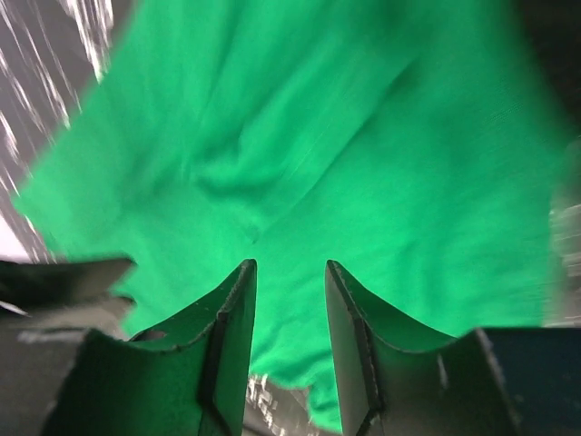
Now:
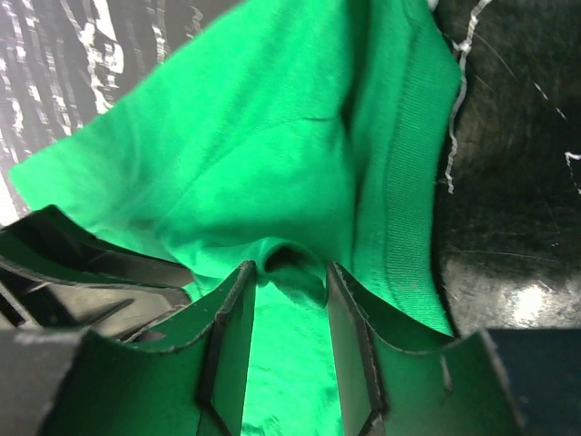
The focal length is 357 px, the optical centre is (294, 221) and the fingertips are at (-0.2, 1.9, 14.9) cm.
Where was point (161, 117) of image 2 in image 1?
[167, 37]
